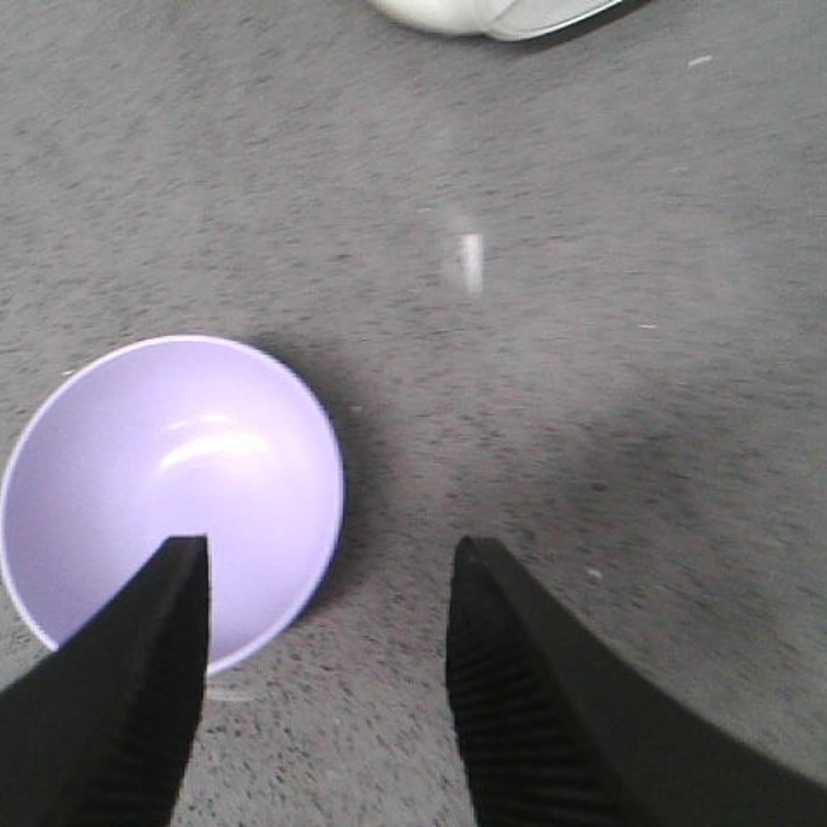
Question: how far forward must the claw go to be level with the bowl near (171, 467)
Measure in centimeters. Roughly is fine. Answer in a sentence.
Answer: Projected onto the approach axis, the distance from the fingertips to the bowl near (171, 467) comes to 23 cm.

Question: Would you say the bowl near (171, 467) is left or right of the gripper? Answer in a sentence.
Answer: To grasp the bowl near (171, 467), the jaws have to slide left.

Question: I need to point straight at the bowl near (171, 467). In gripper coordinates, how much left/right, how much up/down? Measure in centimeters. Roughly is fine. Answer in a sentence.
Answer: Aligning the claw with the bowl near (171, 467) in the tool frame takes 6 cm to the left and 9 cm down.

